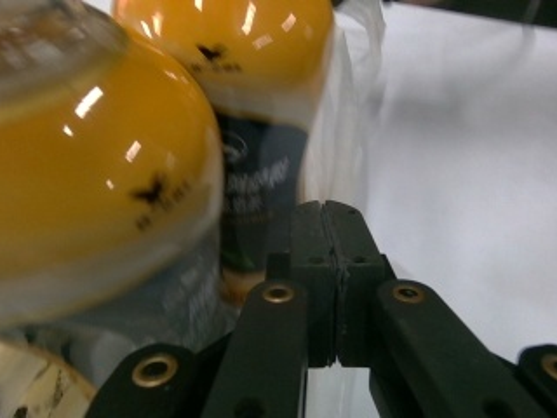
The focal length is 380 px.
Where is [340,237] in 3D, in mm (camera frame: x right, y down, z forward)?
(15, 7, 89)

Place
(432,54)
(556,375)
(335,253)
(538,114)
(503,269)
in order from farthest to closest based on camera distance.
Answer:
(432,54) → (538,114) → (503,269) → (335,253) → (556,375)

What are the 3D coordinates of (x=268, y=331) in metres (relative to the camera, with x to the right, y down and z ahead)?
(-0.002, 0.020, 0.061)

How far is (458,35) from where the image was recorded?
371mm

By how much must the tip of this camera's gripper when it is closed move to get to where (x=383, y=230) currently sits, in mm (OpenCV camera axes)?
(48, 5, 100)

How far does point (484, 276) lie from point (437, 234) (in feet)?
0.106

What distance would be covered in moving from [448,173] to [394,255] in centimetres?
8.0

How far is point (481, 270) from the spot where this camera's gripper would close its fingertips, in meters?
0.131

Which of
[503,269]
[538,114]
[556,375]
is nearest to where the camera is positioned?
[556,375]

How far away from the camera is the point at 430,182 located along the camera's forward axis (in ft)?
0.784

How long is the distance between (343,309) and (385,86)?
0.891 ft

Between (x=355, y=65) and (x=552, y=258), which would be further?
(x=355, y=65)

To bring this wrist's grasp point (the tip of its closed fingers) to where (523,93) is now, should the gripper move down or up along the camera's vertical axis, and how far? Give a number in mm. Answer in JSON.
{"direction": "up", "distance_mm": 104}

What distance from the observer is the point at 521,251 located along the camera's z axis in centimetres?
20.6

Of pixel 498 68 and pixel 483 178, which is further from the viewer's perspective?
pixel 498 68

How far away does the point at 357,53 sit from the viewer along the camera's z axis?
1.090 ft

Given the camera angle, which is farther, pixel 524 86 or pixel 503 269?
pixel 524 86

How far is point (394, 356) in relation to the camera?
60 mm

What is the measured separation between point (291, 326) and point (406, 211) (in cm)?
17.8

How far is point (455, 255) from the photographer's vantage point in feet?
0.670

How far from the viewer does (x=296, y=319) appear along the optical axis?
0.209 feet

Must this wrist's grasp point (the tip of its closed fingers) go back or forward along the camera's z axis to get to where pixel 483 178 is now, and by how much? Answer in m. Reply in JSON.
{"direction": "forward", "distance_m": 0.129}

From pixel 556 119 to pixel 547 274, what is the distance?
0.506 ft

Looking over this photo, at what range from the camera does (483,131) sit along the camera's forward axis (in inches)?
10.79

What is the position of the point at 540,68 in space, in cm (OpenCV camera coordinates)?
(23.7, -12.7, 33.5)

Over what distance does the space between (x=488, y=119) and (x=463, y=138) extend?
0.036m

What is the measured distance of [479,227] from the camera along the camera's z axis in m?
0.217
